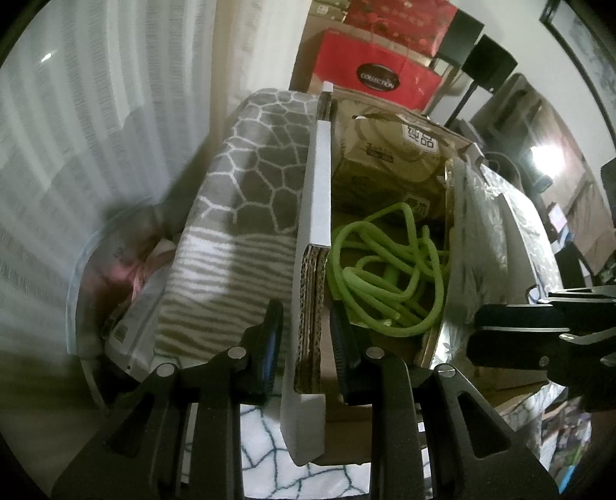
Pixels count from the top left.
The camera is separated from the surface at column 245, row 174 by 18.2 cm.
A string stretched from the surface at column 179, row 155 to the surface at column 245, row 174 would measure 23.8 cm.
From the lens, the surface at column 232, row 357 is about 7.3 cm away.
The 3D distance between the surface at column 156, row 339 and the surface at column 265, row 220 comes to 10.8 cm.
